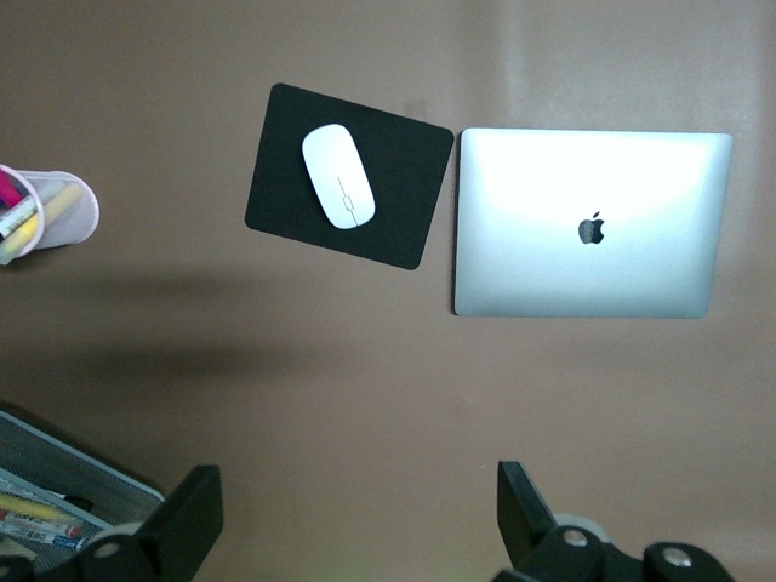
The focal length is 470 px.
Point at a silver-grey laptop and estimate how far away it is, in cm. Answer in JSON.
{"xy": [583, 223], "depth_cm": 53.2}
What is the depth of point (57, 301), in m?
0.550
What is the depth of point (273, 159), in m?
0.519
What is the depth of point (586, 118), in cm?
51.4
